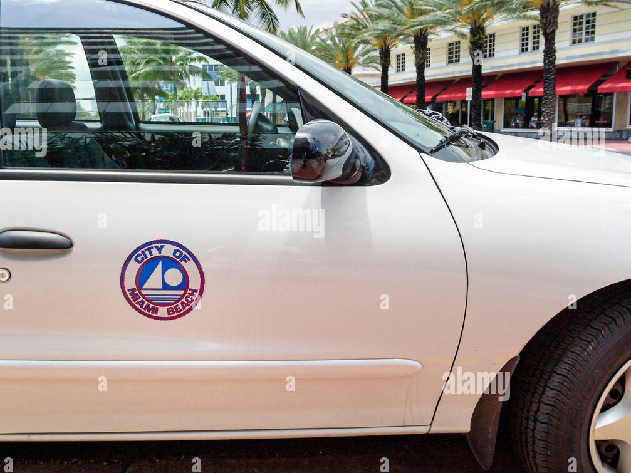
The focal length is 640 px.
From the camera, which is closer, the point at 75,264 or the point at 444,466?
the point at 75,264

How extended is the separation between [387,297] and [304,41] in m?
40.1

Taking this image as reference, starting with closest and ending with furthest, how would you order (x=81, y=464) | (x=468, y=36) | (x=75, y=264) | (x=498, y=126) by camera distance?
(x=75, y=264) → (x=81, y=464) → (x=468, y=36) → (x=498, y=126)

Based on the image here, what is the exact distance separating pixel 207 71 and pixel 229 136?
220 mm

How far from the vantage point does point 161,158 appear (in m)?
2.05

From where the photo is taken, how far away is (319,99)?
196 cm

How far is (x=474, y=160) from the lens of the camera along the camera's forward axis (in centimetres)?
210

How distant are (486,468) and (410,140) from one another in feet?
3.68

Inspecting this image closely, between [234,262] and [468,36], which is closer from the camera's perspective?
[234,262]

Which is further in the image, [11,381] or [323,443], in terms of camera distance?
[323,443]

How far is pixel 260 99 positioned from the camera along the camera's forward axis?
2.06 m

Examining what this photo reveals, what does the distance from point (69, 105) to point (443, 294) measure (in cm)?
138

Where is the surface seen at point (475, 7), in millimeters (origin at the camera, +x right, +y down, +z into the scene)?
(6626, -9461, 26911)

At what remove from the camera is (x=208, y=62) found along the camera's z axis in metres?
2.05

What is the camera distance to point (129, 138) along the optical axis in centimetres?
211

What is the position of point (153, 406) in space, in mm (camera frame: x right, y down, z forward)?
(-492, 517, 1905)

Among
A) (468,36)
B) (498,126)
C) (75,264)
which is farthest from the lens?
(498,126)

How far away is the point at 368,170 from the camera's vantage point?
1903 mm

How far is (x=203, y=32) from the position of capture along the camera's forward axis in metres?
2.00

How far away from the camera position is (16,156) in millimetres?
1895

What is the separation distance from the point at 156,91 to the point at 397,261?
106cm

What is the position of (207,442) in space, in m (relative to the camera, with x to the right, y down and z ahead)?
(-0.46, 0.88, 2.70)

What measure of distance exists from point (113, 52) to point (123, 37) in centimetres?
7
